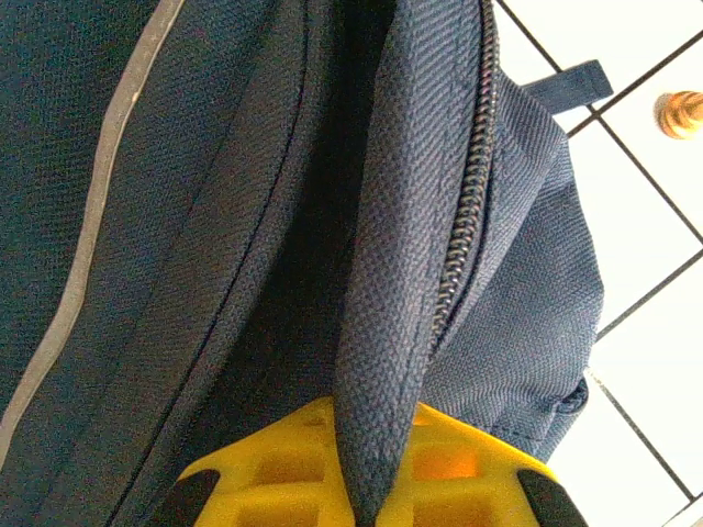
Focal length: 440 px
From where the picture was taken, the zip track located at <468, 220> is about 0.07 m away.
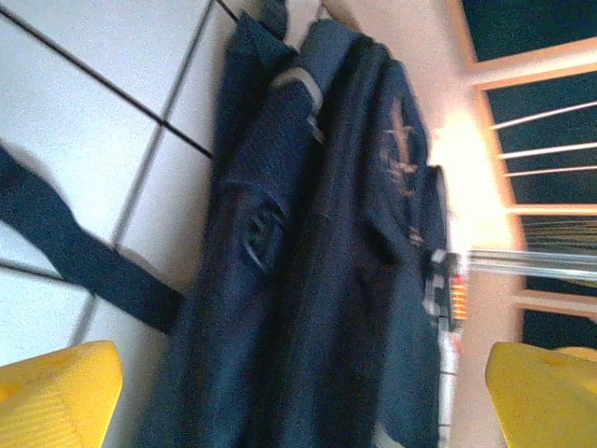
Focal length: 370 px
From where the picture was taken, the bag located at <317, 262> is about 0.20 m away.
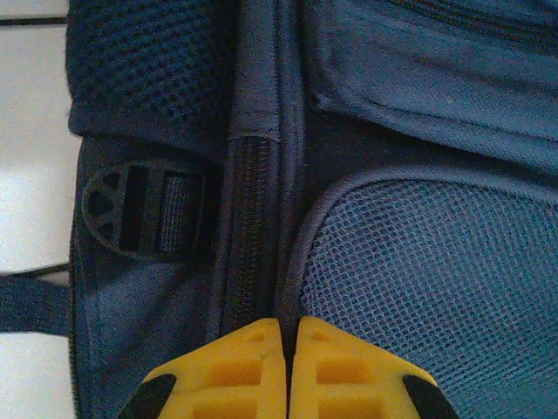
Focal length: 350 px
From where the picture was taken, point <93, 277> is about 0.11 m away.
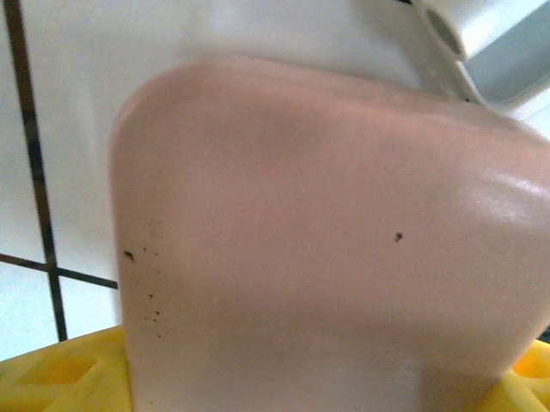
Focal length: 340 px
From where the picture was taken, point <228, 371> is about 0.06 m away.
